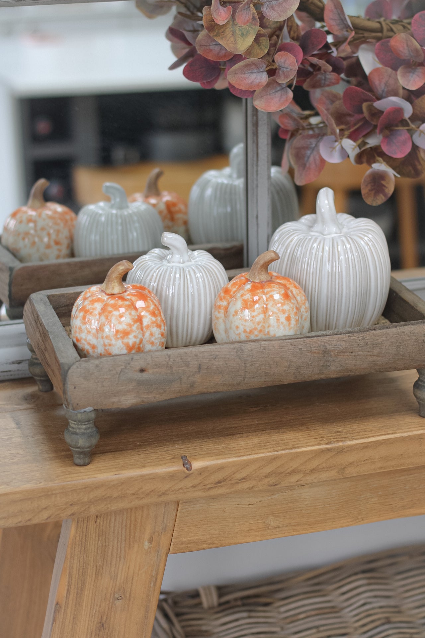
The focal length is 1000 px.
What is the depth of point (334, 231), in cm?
123.3
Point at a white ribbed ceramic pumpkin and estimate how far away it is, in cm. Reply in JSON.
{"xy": [336, 265], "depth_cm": 121.1}
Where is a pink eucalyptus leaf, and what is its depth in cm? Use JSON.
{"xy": [306, 158], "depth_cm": 128.8}
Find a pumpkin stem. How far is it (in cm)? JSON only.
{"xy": [326, 214], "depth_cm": 123.0}
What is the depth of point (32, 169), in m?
1.40
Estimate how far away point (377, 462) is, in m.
1.18
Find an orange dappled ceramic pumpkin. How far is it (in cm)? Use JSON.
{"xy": [117, 318], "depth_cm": 112.8}
